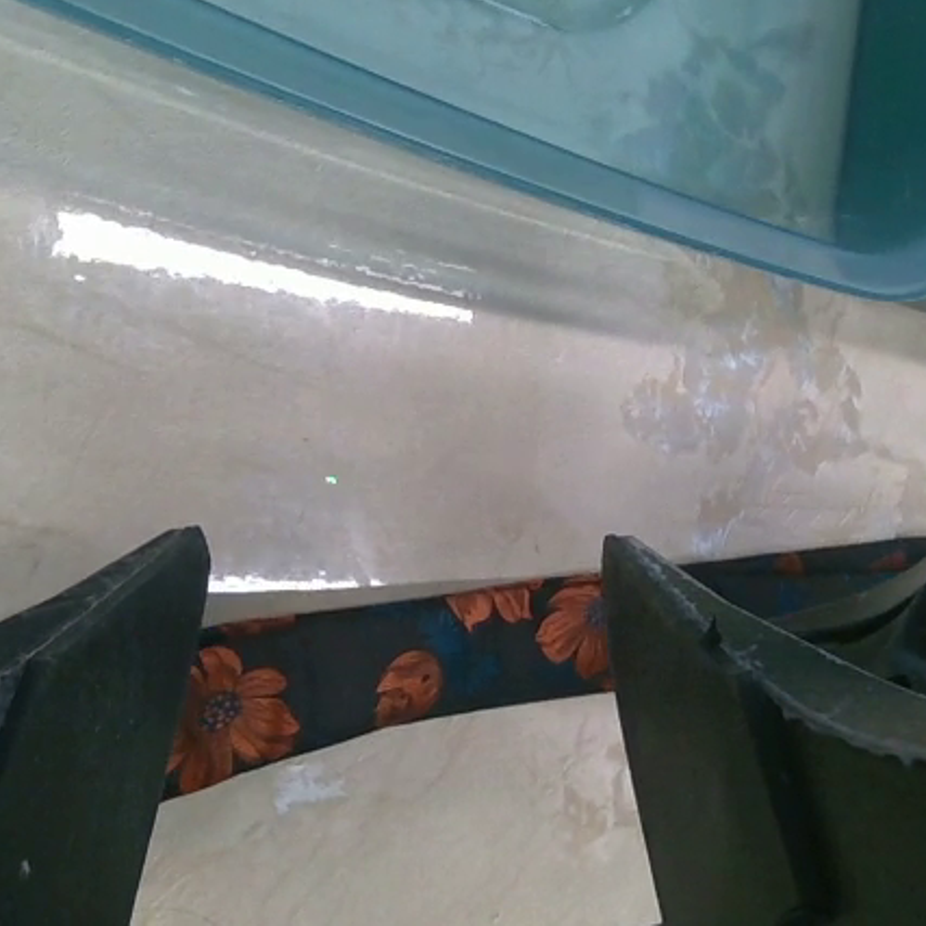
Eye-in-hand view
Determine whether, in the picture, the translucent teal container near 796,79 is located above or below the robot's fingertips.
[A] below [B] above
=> B
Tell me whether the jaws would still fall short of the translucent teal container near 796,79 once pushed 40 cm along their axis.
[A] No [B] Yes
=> A
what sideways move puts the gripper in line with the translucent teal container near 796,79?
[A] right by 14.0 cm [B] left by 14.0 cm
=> A
